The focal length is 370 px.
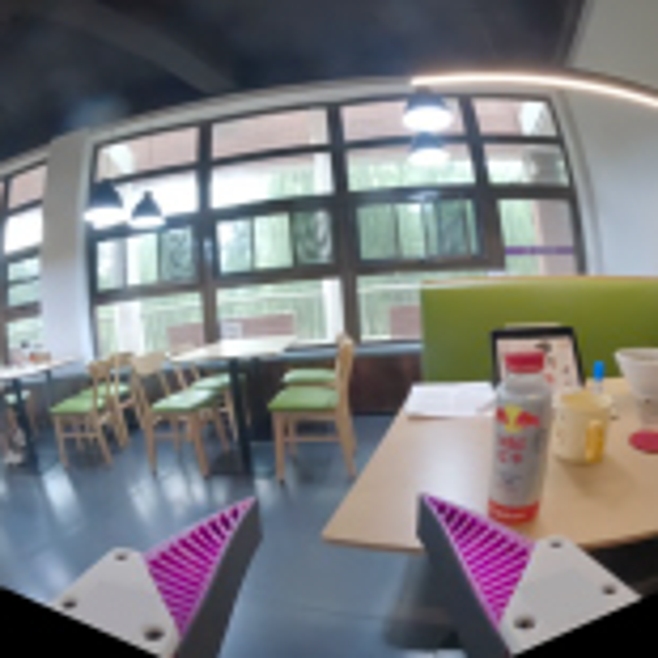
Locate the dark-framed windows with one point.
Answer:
(286, 205)

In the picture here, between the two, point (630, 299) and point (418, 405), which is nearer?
point (418, 405)

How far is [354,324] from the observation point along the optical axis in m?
3.240

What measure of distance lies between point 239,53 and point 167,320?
2556mm

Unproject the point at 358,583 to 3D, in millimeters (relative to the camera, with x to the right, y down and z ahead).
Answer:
(98, 868, 1051)

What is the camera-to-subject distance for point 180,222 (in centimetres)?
318.9

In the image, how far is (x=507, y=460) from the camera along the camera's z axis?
33.0 cm

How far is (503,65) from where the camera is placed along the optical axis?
262.6 cm

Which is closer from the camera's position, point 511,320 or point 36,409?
point 511,320

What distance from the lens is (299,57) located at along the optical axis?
104.70 inches

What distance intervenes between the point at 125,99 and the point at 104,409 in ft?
9.461

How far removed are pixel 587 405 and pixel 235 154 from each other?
11.446ft

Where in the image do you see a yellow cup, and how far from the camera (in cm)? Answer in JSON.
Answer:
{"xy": [583, 426], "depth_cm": 40.2}

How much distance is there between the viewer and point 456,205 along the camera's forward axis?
3117mm

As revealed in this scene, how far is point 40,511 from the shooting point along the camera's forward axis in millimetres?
1304

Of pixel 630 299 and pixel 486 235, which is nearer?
pixel 630 299

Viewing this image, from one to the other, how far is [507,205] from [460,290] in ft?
7.473

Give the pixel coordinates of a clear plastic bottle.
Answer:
(520, 430)

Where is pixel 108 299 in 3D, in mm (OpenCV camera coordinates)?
(-2145, -328, 3144)

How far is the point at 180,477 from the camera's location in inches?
73.89
